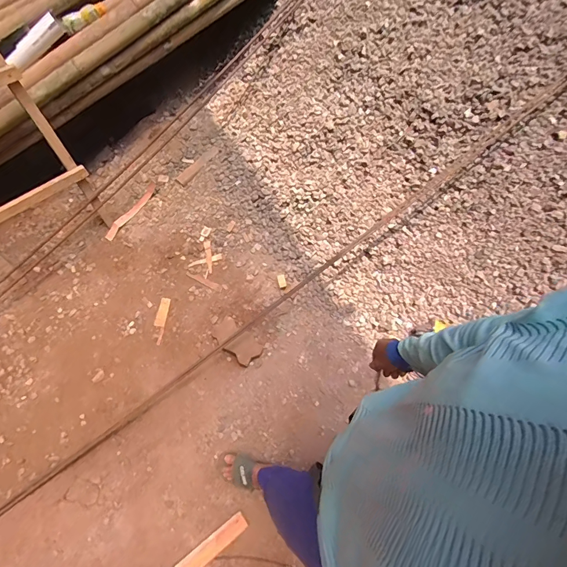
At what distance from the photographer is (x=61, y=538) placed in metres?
1.252

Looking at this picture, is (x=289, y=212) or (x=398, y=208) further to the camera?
(x=289, y=212)

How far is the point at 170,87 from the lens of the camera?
6.580 ft

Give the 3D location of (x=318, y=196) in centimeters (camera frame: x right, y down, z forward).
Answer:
(14.8, -36.7, 151.2)

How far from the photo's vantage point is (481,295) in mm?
1301

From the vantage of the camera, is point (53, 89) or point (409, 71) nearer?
point (409, 71)

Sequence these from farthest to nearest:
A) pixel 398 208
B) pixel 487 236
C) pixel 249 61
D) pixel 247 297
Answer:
pixel 249 61
pixel 247 297
pixel 398 208
pixel 487 236

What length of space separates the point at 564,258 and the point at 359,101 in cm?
92.2

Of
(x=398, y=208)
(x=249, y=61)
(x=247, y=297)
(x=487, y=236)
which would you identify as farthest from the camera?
(x=249, y=61)

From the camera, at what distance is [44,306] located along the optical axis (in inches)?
61.39

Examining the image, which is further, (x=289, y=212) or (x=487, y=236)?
(x=289, y=212)

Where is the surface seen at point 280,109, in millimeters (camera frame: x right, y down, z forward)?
(-14, -761, 1576)

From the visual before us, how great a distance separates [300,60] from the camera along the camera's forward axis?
4.904 feet

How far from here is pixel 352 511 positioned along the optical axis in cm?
35.4

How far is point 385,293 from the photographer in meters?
1.436

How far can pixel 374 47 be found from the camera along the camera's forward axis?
53.95 inches

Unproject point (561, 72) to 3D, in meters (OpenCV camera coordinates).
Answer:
(0.780, -0.593, 1.008)

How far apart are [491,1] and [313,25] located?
2.293ft

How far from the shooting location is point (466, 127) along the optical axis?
1.227 metres

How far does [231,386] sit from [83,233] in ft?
3.252

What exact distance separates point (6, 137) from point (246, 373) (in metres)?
1.331

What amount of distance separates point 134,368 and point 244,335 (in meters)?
0.473

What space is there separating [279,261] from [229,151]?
592mm
